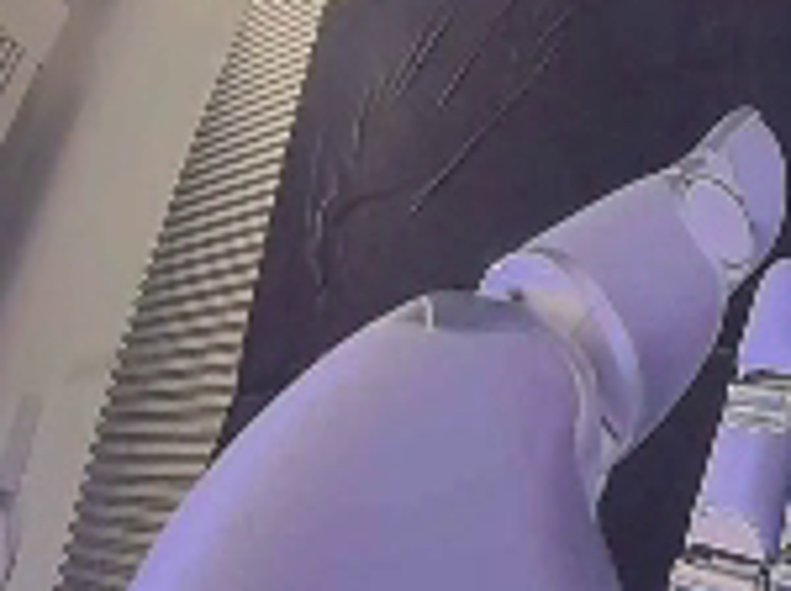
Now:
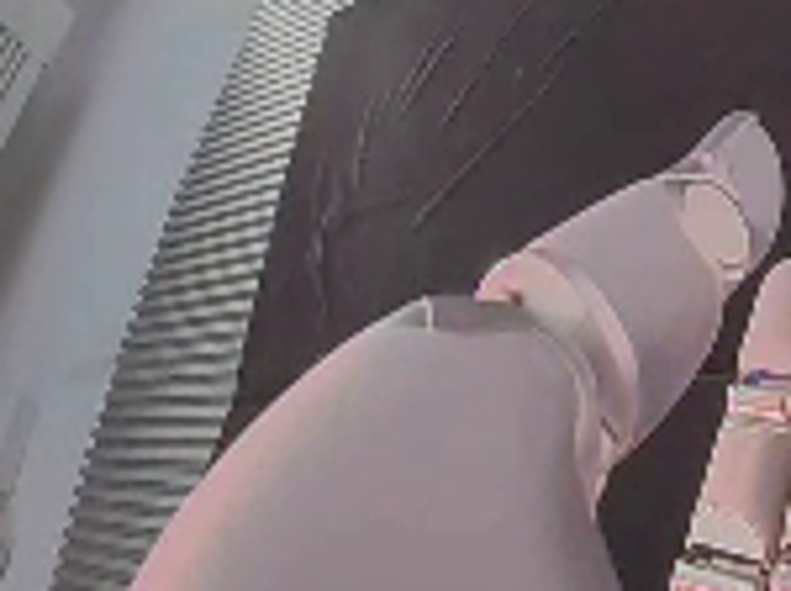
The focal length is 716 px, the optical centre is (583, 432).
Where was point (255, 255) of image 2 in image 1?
[254, 246]
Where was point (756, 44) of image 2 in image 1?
[751, 18]
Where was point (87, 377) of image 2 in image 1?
[89, 373]
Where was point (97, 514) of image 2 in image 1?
[102, 509]
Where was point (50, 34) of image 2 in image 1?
[44, 33]
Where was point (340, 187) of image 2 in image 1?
[337, 174]
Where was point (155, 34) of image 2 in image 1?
[150, 29]
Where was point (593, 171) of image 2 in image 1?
[589, 149]
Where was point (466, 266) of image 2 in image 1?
[465, 256]
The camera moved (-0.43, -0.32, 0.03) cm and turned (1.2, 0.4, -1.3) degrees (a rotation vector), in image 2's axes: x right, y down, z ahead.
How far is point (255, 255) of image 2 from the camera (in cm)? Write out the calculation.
Match in image 1: (254, 246)
Lens distortion: too large to triangulate
Depth ≈ 117.7 cm
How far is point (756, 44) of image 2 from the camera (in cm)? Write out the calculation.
Match in image 1: (751, 18)
Lens distortion: too large to triangulate
Depth ≈ 88.6 cm
